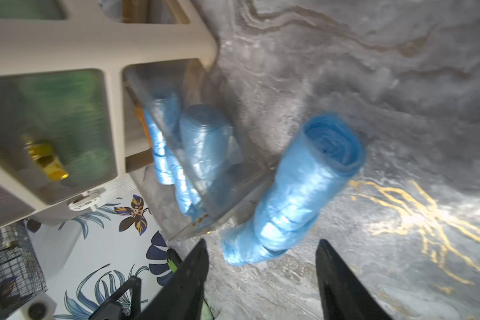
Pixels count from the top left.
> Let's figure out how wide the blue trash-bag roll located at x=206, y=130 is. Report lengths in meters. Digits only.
0.036
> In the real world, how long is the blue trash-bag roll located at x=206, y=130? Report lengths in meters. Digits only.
0.056
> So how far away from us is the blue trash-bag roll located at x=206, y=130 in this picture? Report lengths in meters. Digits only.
0.146
